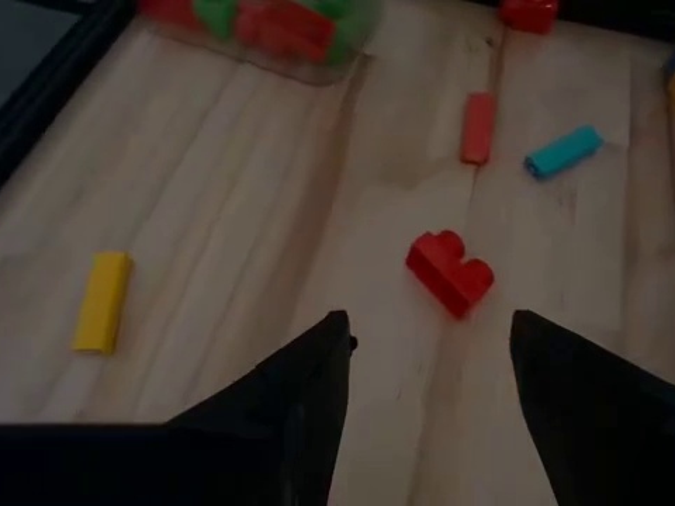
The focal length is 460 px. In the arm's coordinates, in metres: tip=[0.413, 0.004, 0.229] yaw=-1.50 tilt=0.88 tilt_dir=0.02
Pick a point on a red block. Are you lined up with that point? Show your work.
Red block: at (459, 280)
Going straight down, the gripper lands at: (392, 457)
Gap right in the image ≈ 0.046 m
Gap up in the image ≈ 0.113 m
Image right, in the arm's axes = (cos(yaw), sin(yaw)) = (cos(-1.50), sin(-1.50)) = (0.071, -0.997)
Image up, in the arm's axes = (-sin(yaw), cos(yaw)) = (0.997, 0.071)
Move = gap right × image right + gap up × image up = 0.046 × (0.071, -0.997) + 0.113 × (0.997, 0.071) = (0.116, -0.038) m
Target = tip + move = (0.413, 0.004) + (0.116, -0.038) = (0.529, -0.034) m
Distance to move = √(0.116² + (-0.038)²) = 0.122 m
Lined up (within 0.02 m)? 0.122 ≥ 0.02, so no
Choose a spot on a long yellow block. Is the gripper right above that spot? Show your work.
Long yellow block: at (106, 286)
Going straight down, the gripper lands at: (392, 457)
Gap right in the image ≈ -0.212 m
Gap up in the image ≈ 0.111 m
Image right, in the arm's axes = (cos(yaw), sin(yaw)) = (cos(-1.50), sin(-1.50)) = (0.071, -0.997)
Image up, in the arm's axes = (-sin(yaw), cos(yaw)) = (0.997, 0.071)
Move = gap right × image right + gap up × image up = -0.212 × (0.071, -0.997) + 0.111 × (0.997, 0.071) = (0.096, 0.219) m
Target = tip + move = (0.413, 0.004) + (0.096, 0.219) = (0.509, 0.223) m
Distance to move = √(0.096² + 0.219²) = 0.239 m
Lined up (within 0.02 m)? 0.239 ≥ 0.02, so no
